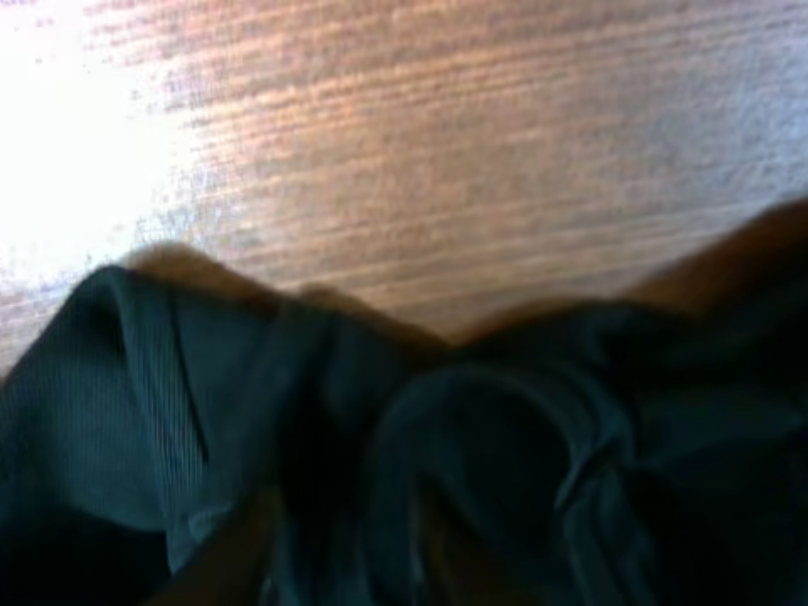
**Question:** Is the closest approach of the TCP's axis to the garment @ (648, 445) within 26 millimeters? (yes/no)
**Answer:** no

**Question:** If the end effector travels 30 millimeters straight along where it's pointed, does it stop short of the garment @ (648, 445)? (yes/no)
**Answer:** no

